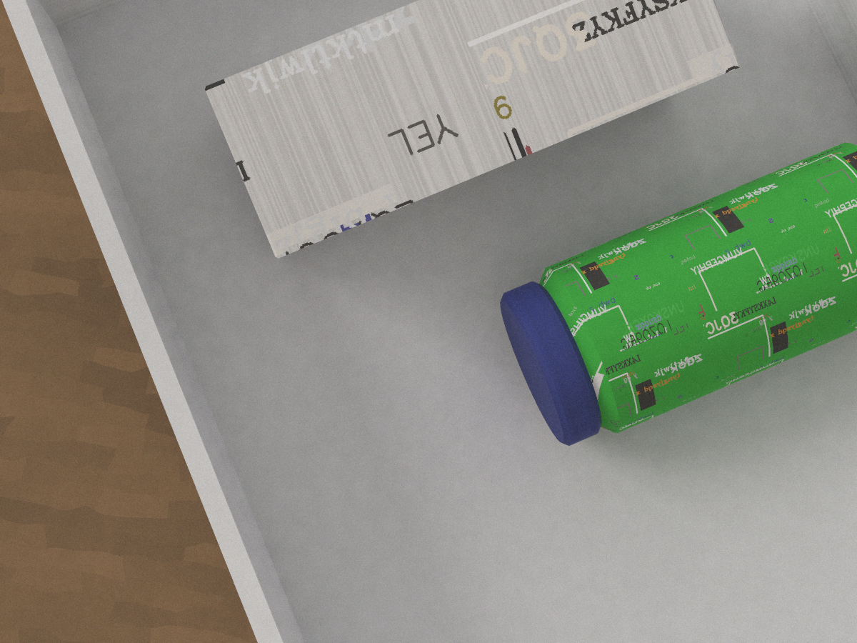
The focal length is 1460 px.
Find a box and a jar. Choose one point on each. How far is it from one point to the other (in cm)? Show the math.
Box: pixel (447, 99), depth ≈ 49.1 cm
Jar: pixel (691, 300), depth ≈ 50.7 cm
Offset in the image plane ≈ 10.8 cm
Depth offset = 50.7 - 49.1 = 1.6 cm
Distance = sqrt(offset in the image plane^2 + depth offset^2) = sqrt(10.8^2 + 1.6^2) = 10.9 cm
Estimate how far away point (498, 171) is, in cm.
58.3
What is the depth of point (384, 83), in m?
0.49
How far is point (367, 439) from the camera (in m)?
0.56
